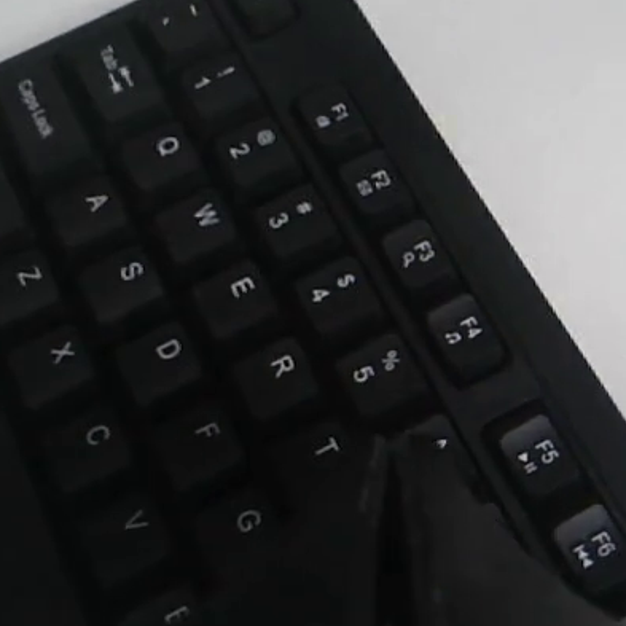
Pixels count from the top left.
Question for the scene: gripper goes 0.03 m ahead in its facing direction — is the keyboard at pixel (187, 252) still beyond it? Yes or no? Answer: yes
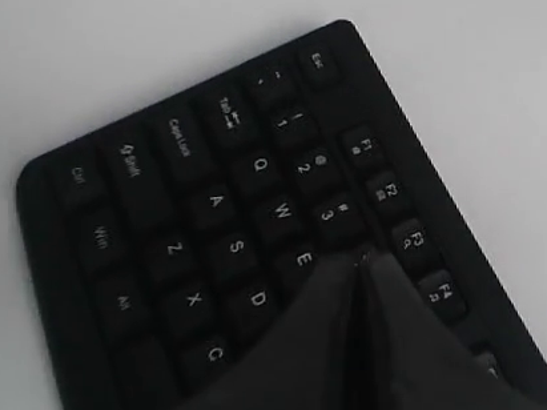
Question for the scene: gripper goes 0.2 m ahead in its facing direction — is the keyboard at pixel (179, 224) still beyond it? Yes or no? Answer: no
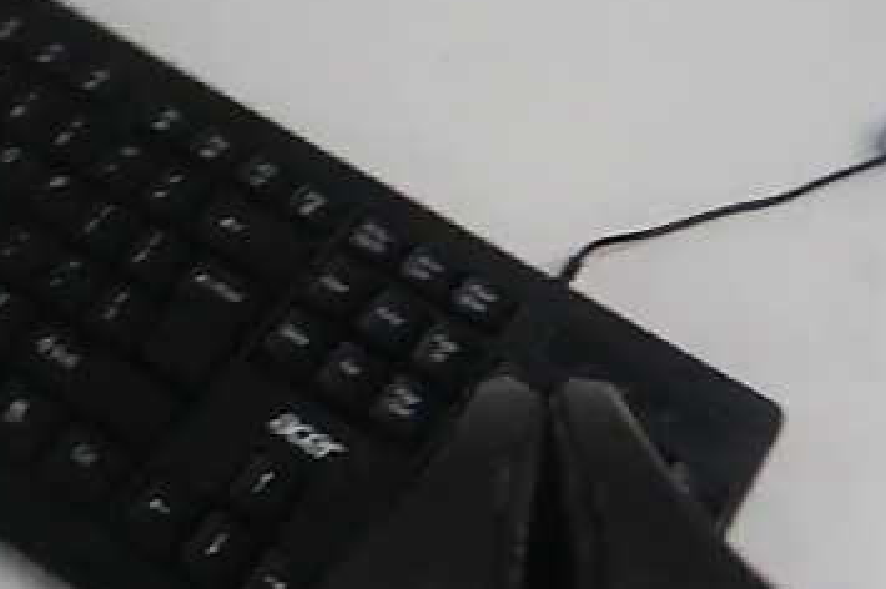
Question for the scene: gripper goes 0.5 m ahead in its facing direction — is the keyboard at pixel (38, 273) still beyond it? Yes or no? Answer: no
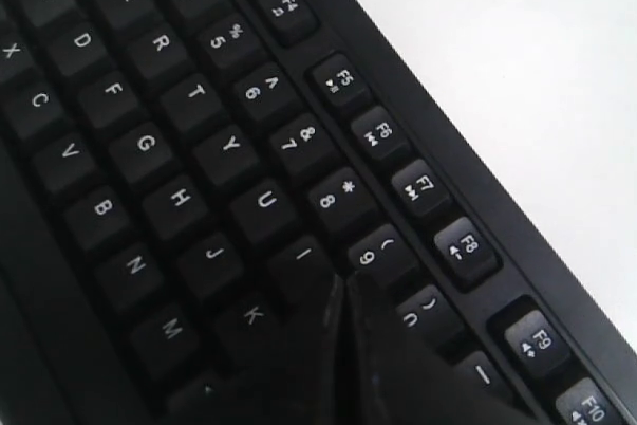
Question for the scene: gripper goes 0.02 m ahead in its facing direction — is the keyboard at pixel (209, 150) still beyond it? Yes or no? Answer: yes
